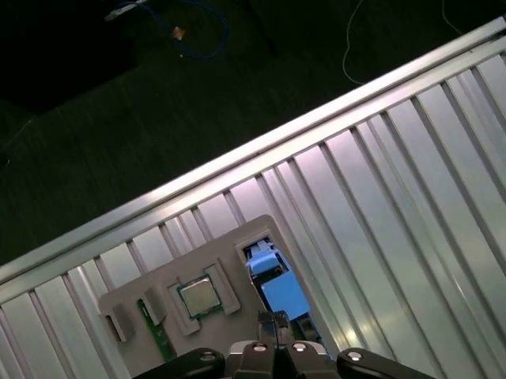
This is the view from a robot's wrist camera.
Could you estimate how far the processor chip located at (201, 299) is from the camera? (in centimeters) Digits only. 31.7
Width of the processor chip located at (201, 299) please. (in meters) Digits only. 0.033
